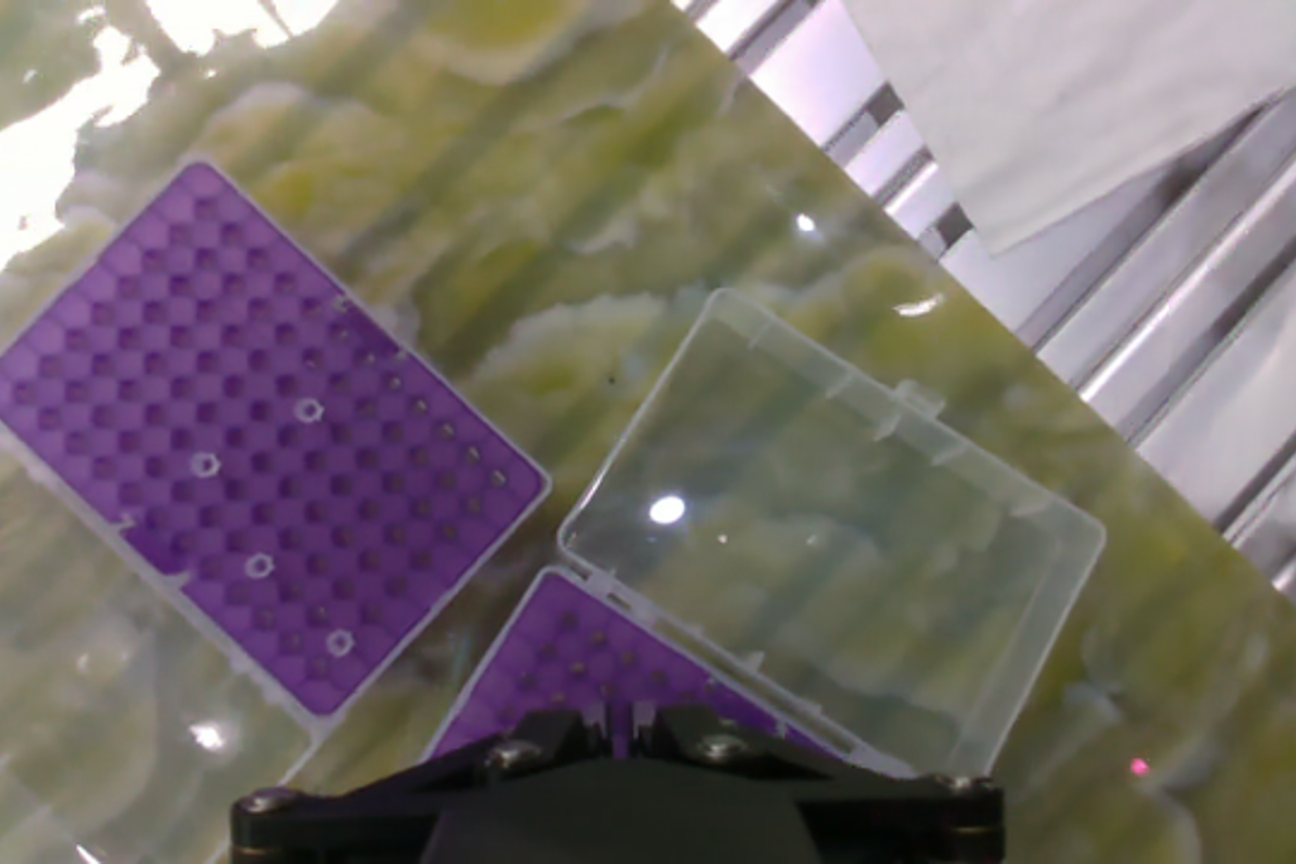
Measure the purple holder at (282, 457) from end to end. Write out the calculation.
True size ≈ 12.0 cm
Endpoints: (82, 278), (439, 608)
Apparent size = √((439 - 82)² + (608 - 278)²) = 486 px
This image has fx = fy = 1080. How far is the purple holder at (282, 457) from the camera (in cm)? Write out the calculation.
Distance from the camera = focal length · true size / apparent size = 1080 · 12.0 / 486 = 26.7 cm
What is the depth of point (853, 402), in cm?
31.8
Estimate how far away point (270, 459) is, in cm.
26.7
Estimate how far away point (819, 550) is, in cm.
31.6
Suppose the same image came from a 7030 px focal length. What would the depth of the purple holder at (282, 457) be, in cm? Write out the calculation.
Distance from the camera = focal length · true size / apparent size = 7030 · 12.0 / 486 = 173.6 cm
